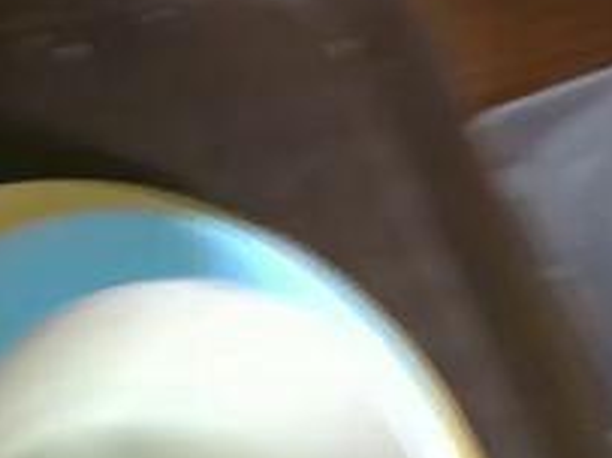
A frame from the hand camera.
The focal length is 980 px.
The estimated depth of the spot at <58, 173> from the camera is 24.4 centimeters.
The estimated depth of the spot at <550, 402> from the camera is 27.1 centimeters.
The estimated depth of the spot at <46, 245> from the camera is 17.8 centimeters.
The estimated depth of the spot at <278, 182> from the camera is 26.8 centimeters.
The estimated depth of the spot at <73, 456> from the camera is 17.6 centimeters.
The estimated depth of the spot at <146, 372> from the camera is 18.4 centimeters.
